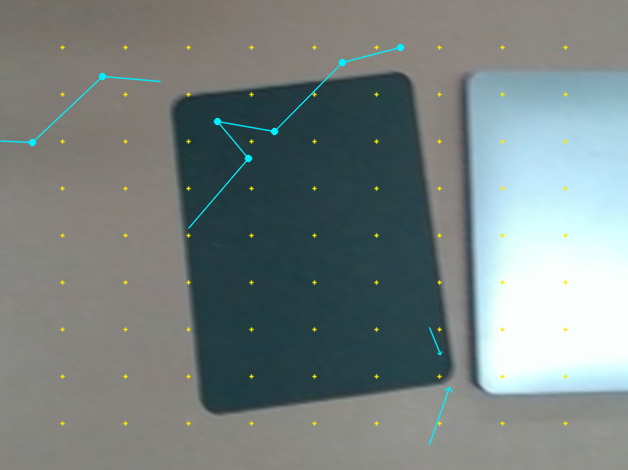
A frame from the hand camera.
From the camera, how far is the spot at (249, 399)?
The depth is 613 millimeters.
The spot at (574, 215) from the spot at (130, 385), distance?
I get 310 millimeters.
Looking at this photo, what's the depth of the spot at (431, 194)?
That's 622 millimeters.
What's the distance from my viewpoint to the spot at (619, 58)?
It's roughly 631 millimeters from the lens.
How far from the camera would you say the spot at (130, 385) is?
611 millimeters.
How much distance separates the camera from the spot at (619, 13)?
I'd estimate 632 millimeters.
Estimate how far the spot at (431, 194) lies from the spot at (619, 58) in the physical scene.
It comes to 165 millimeters.
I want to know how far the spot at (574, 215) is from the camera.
Roughly 619 millimeters from the viewpoint.
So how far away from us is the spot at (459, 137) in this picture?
Its depth is about 625 millimeters.
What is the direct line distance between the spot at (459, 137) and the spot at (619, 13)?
That's roughly 146 millimeters.
